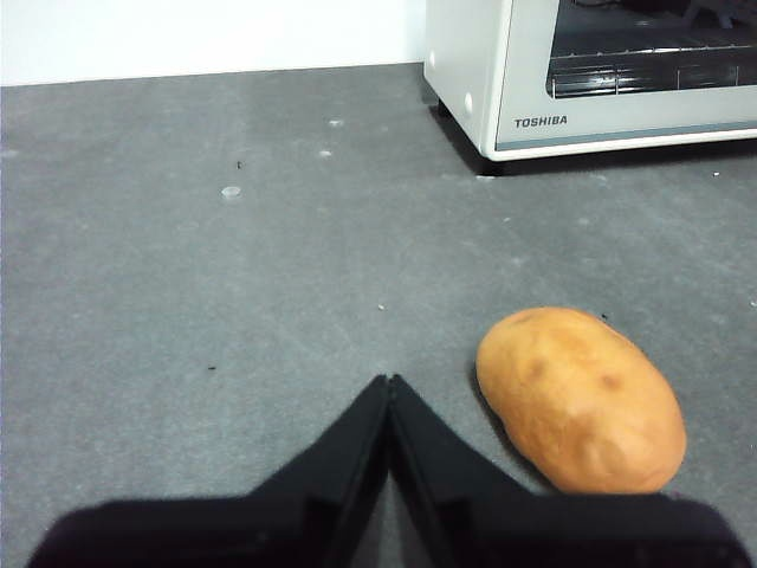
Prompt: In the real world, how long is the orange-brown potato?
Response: 3.5 inches

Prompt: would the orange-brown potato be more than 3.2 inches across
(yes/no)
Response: no

